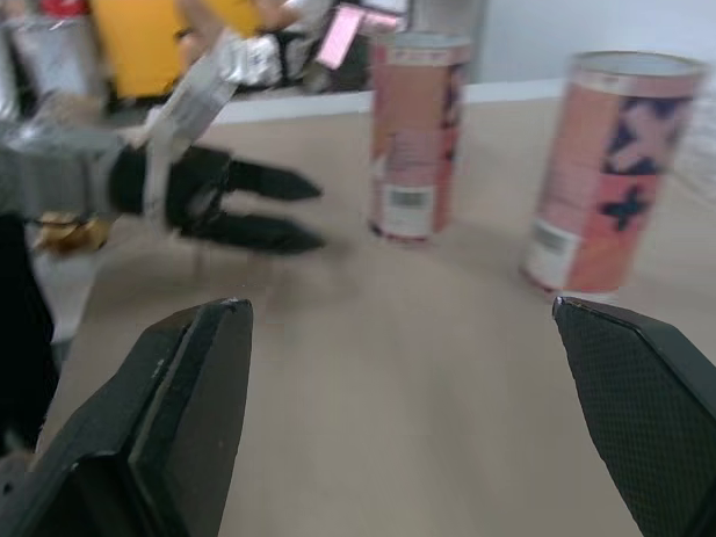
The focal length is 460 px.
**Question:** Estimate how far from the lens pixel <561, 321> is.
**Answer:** roughly 10.1cm

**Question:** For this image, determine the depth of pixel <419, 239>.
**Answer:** roughly 37.4cm

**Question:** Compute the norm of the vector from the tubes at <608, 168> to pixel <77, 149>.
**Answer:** roughly 32.8cm

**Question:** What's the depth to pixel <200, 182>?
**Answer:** roughly 29.4cm

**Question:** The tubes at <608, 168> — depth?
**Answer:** roughly 25.2cm

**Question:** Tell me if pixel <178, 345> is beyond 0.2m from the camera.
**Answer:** no

